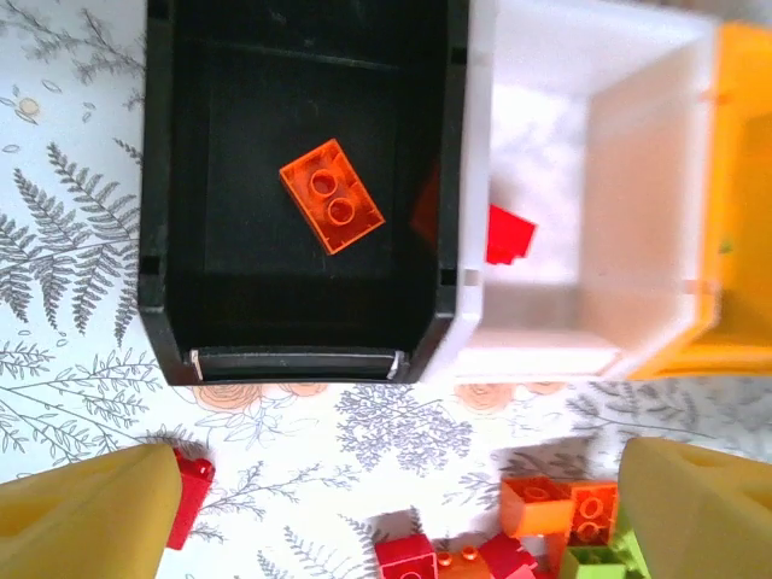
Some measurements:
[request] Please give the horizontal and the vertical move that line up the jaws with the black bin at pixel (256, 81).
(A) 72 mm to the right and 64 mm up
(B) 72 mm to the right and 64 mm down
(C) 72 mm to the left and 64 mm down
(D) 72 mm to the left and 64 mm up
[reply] (D) 72 mm to the left and 64 mm up
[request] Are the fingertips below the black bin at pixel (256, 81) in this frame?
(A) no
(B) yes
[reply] (B) yes
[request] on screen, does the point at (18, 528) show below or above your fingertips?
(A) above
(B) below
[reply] (B) below
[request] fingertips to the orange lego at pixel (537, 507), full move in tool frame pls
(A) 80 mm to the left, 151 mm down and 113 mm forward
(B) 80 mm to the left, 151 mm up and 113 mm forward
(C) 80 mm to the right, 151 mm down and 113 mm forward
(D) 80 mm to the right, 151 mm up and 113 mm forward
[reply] (C) 80 mm to the right, 151 mm down and 113 mm forward
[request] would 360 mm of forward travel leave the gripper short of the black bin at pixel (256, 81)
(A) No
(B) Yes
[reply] (A) No
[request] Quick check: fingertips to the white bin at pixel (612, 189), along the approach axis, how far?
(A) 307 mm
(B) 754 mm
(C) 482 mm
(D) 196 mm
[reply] (D) 196 mm
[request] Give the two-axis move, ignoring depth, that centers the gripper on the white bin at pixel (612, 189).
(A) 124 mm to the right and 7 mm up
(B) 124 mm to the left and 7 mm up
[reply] (A) 124 mm to the right and 7 mm up
